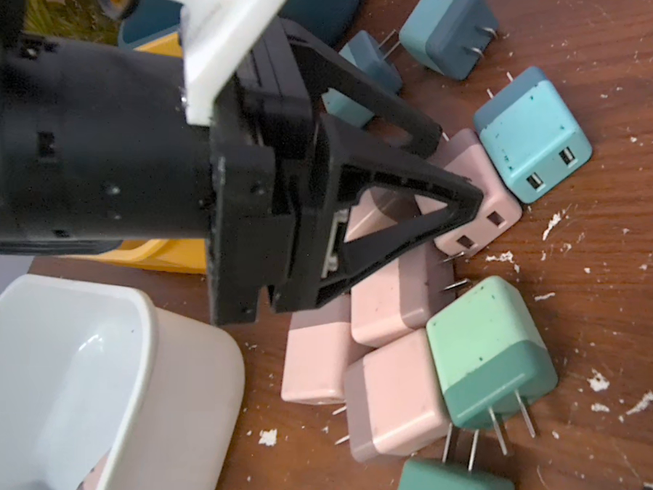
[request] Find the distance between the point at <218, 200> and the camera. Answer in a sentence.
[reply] Along the camera's viewing axis, the point at <218, 200> is 0.163 metres out.
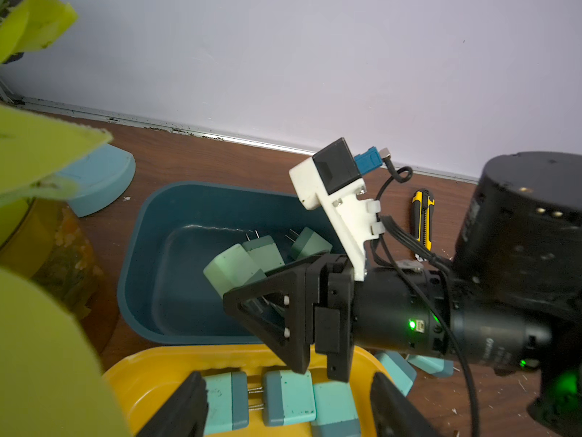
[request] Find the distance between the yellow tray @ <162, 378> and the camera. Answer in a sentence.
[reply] Along the camera's viewing axis, the yellow tray @ <162, 378> is 0.208 metres out.
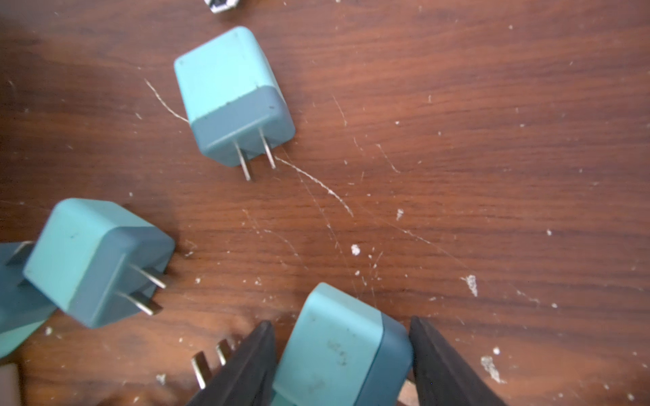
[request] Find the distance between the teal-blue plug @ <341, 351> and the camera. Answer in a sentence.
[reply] Along the camera's viewing axis, the teal-blue plug @ <341, 351> is 0.080 metres out.
